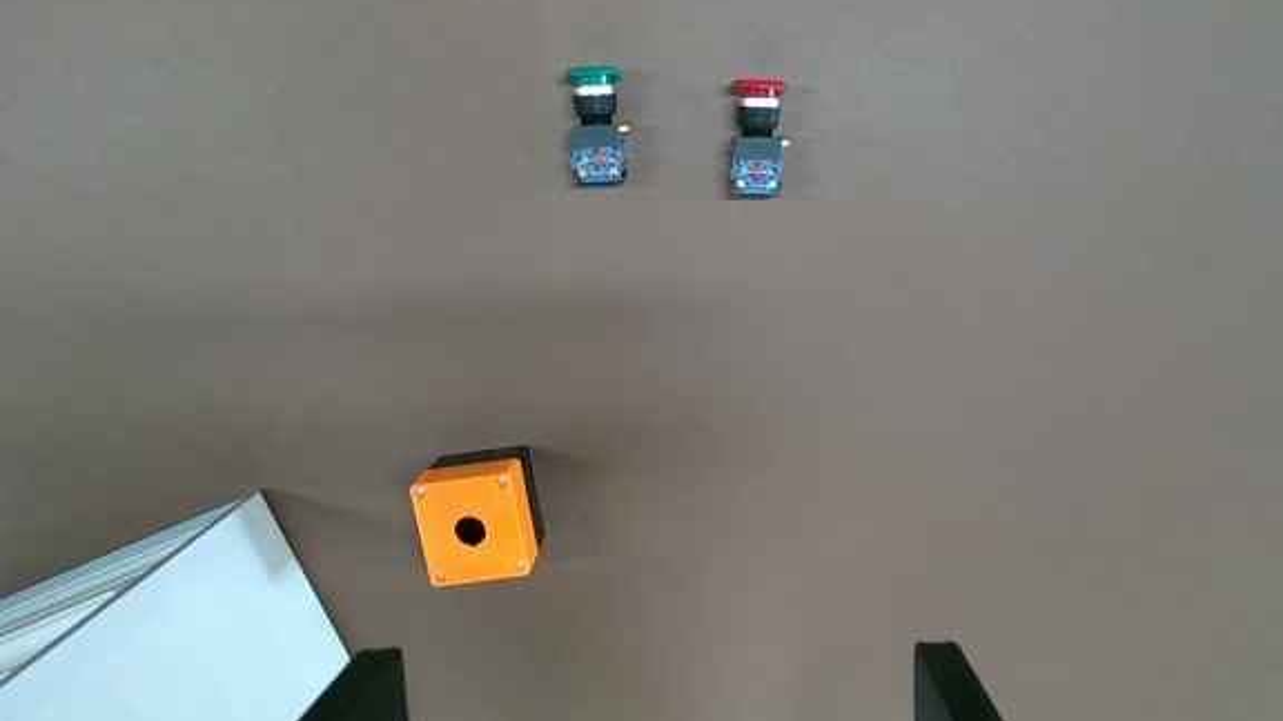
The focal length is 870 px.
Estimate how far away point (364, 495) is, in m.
0.658
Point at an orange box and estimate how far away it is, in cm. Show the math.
Pixel: (477, 504)
Opposite edges: (416, 524), (538, 509)
Apparent size = sqrt((538 - 416)^2 + (524 - 509)^2) = 123 px
Actual size: about 8.4 cm
Distance = focal length * actual size / apparent size = 870 * 8.4 / 123 = 59.4 cm
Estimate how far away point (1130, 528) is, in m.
0.665
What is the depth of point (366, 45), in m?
0.591
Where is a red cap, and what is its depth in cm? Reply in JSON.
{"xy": [749, 87], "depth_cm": 57.5}
